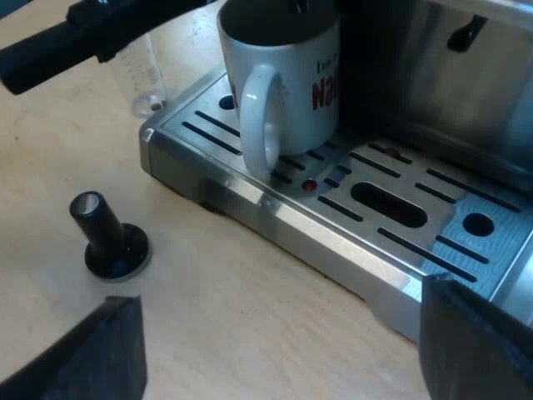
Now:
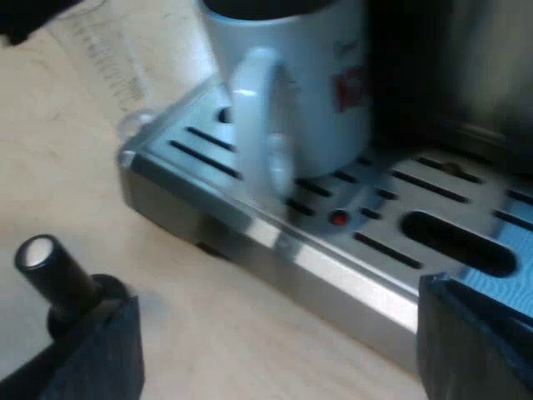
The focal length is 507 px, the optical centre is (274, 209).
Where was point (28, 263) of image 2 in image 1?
[80, 212]
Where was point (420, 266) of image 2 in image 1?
[362, 220]
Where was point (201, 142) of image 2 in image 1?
[206, 124]
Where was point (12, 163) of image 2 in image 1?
[41, 131]
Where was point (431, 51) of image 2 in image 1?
[382, 66]
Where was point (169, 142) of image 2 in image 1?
[181, 123]
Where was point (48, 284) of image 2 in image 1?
[94, 226]
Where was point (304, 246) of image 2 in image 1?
[283, 204]
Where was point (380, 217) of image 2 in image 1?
[339, 185]
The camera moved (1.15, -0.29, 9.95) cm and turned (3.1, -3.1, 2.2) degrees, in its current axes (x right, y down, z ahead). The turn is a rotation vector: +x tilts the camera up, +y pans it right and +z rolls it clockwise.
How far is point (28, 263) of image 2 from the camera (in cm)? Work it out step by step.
Same point in image 1: (80, 212)
Lens distortion: small
Without the rotation = (80, 212) rotated by (-3.1, 3.1, -2.2) degrees = (111, 246)
Disparity in x = 111 - 28 = 83 px
Pixels from centre = 111 - 274 = -163 px
Depth = (focal length * move right - pixels from centre * move ahead) / disparity = (507 * 1.15 - (-163) * 9.95) / 83 = (583.05 - (-1621.85)) / 83 = 2204.9 / 83 = 26.6 cm
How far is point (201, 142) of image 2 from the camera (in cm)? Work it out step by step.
Same point in image 1: (206, 124)
Lens distortion: small
Without the rotation = (206, 124) rotated by (-3.1, 3.1, -2.2) degrees = (232, 154)
Disparity in x = 232 - 201 = 31 px
Pixels from centre = 232 - 274 = -42 px
Depth = (focal length * move right - pixels from centre * move ahead) / disparity = (507 * 1.15 - (-42) * 9.95) / 31 = (583.05 - (-417.9)) / 31 = 1000.95 / 31 = 32.3 cm
